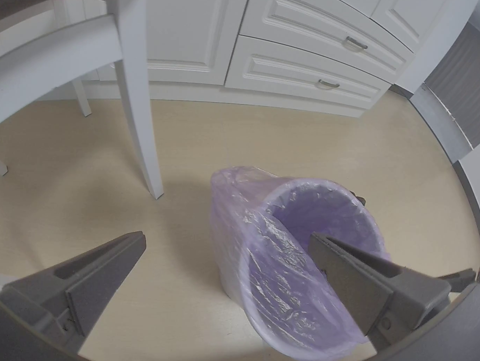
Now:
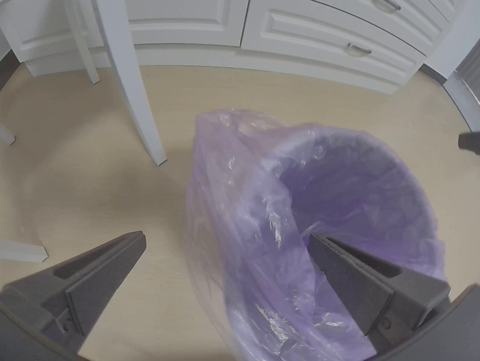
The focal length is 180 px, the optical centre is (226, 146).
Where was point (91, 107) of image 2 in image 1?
[86, 140]
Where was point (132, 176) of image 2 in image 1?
[133, 209]
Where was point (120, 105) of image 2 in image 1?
[114, 140]
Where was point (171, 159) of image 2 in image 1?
[168, 192]
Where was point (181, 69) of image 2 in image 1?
[169, 104]
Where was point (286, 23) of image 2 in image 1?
[265, 65]
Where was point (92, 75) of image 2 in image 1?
[84, 107]
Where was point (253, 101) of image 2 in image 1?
[236, 135]
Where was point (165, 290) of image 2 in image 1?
[173, 307]
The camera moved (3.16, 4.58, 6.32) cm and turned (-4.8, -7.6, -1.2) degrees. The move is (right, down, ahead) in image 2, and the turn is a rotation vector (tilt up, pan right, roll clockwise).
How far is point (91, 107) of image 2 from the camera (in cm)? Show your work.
Same point in image 1: (86, 140)
Lens distortion: too large to triangulate
Depth by eye ≈ 42.5 cm
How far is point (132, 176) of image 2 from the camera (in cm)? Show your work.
Same point in image 1: (133, 209)
Lens distortion: too large to triangulate
Depth by eye ≈ 34.9 cm
